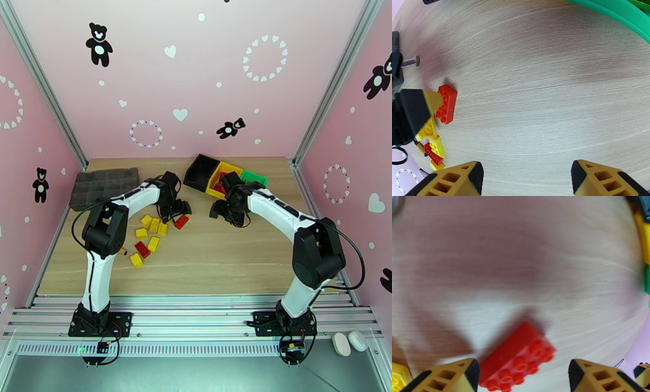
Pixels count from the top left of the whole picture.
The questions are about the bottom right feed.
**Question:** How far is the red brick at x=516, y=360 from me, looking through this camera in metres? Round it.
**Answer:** 0.09

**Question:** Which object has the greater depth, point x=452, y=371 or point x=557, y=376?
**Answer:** point x=557, y=376

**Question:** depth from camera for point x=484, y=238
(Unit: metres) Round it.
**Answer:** 0.07

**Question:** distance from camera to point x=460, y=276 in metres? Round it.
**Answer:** 0.07

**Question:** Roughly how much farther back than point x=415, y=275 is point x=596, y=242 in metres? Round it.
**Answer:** 0.04

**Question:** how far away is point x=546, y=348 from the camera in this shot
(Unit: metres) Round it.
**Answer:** 0.10

